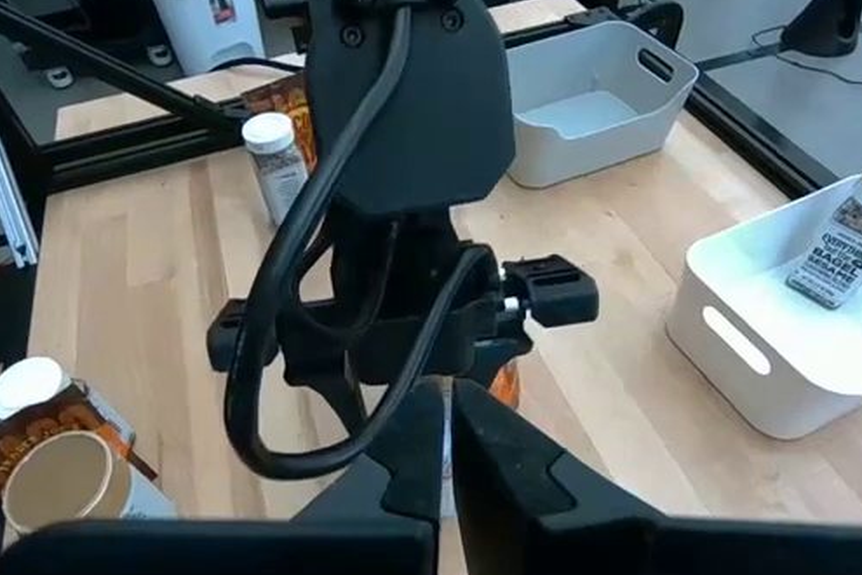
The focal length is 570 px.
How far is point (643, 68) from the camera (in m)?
0.609
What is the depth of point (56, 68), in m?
2.420
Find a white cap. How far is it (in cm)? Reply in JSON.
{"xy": [269, 128], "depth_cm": 49.5}
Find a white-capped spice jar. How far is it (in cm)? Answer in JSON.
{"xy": [32, 380], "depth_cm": 34.8}
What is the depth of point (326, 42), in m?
0.153
